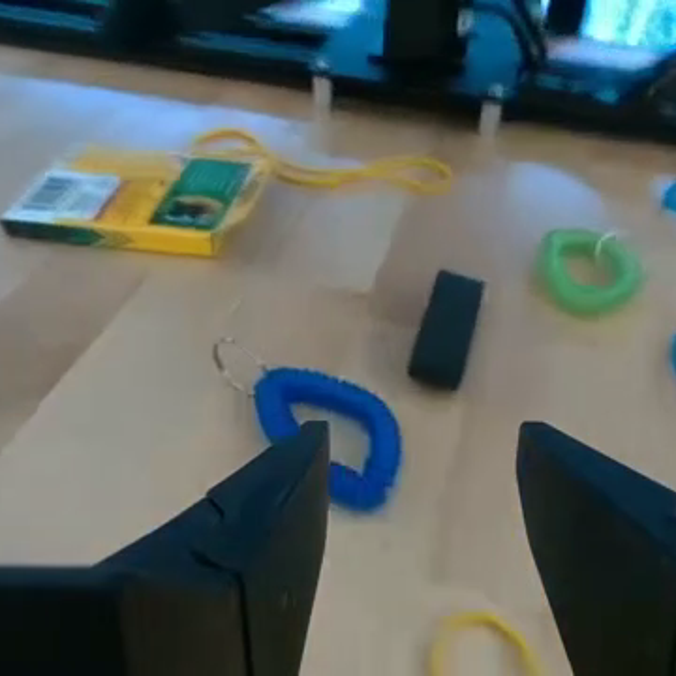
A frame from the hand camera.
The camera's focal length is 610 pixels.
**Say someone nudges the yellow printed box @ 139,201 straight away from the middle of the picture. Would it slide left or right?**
left

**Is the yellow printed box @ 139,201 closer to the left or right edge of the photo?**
left

